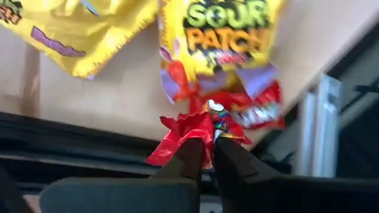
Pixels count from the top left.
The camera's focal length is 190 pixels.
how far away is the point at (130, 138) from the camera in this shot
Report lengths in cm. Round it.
16 cm from the camera.
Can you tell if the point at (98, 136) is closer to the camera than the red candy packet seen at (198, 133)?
no
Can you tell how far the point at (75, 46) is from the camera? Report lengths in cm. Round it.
Approximately 10 cm.
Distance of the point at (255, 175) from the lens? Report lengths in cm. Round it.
The depth is 6 cm.
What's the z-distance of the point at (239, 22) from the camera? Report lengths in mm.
That's 88 mm.
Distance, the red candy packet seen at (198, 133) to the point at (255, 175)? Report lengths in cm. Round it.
Just about 4 cm.
